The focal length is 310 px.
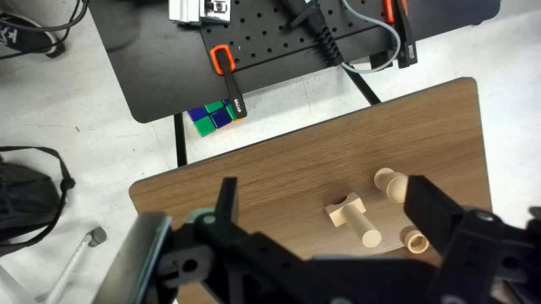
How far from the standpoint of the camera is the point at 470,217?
0.112 meters

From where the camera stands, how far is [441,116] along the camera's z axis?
1.798ft

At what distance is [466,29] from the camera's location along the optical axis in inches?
50.67

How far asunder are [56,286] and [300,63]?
4.157 ft

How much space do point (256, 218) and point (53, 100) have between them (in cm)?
111.1

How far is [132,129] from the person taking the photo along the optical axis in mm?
1282

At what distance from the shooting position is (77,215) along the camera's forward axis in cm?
134.9

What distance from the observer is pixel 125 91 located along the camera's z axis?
1.601 feet

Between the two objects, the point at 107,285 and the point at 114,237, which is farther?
the point at 114,237

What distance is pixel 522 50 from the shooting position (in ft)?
4.364

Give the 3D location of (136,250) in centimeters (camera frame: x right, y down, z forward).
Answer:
(-4.1, 3.0, 9.5)

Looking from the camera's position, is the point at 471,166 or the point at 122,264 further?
the point at 471,166

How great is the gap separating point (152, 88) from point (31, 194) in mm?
1036

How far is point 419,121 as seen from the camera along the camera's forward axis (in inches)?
21.46

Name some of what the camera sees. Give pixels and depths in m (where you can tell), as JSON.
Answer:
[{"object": "black bench", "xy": [169, 71], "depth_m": 0.486}, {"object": "ring", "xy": [408, 240]}]

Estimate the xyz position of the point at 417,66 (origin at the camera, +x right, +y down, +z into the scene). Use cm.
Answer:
(61.6, -36.5, 130.9)

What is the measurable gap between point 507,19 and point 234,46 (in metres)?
1.372

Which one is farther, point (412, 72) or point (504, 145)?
point (504, 145)
